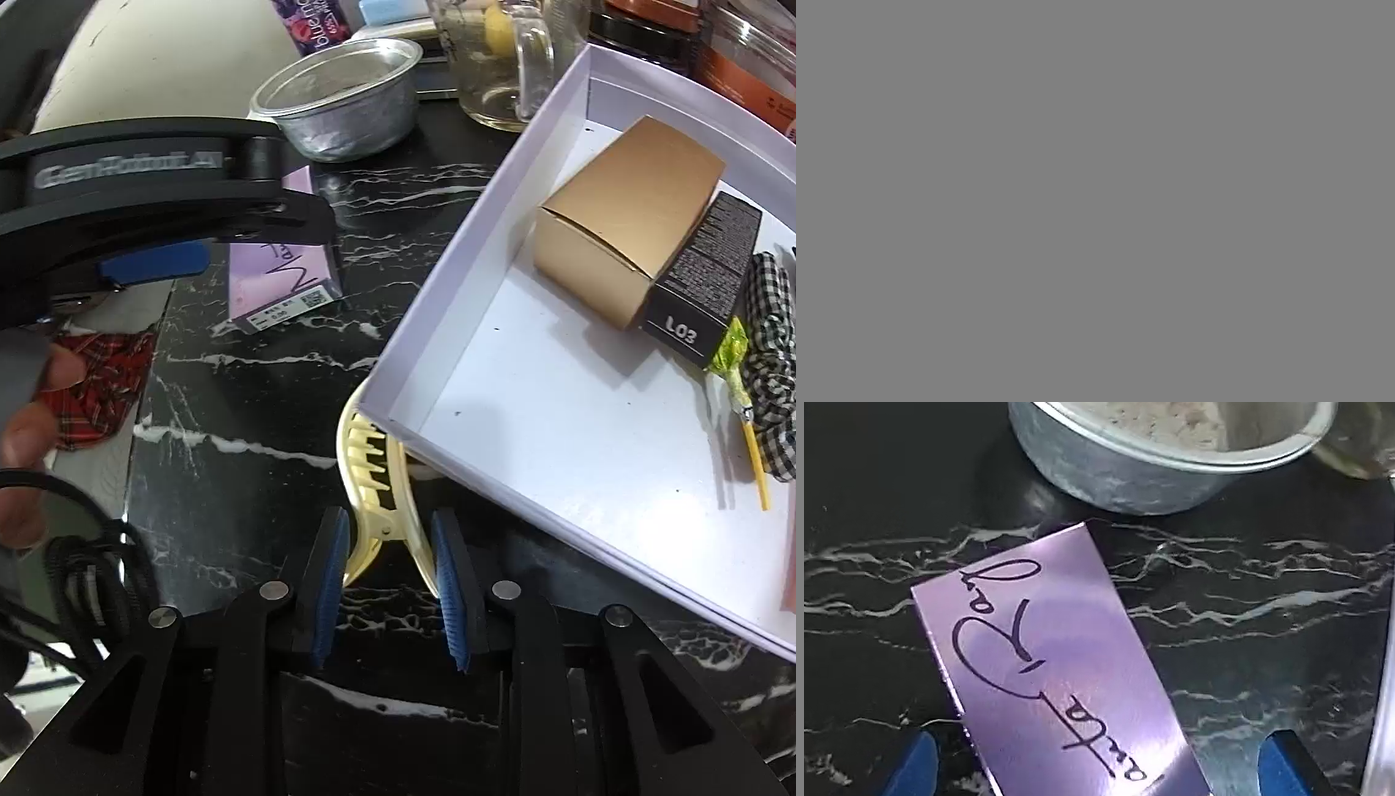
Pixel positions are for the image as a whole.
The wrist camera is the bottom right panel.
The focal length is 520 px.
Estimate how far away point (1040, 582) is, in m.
0.132
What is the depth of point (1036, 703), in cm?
12.3
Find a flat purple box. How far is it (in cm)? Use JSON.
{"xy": [1060, 699], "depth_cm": 12.5}
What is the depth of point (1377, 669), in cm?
16.5
